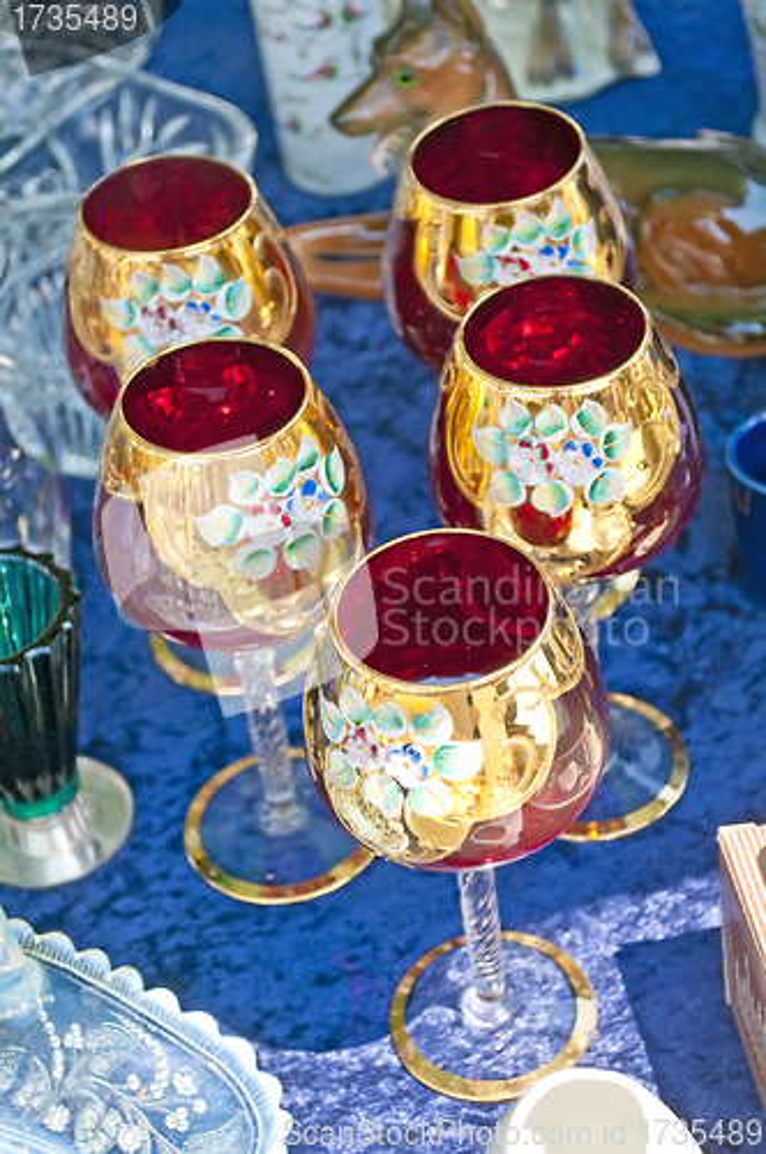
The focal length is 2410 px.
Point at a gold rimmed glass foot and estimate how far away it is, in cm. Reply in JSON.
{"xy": [485, 1044], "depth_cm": 76.2}
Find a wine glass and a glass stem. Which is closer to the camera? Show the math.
Wine glass: at (575, 476), depth ~ 72.8 cm
Glass stem: at (268, 742), depth ~ 83.1 cm
Comparison: 72.8 < 83.1
Answer: wine glass
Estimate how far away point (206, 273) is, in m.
0.81
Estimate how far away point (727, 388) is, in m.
0.94
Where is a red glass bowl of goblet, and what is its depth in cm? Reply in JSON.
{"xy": [494, 218], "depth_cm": 80.8}
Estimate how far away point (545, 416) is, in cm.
72.4
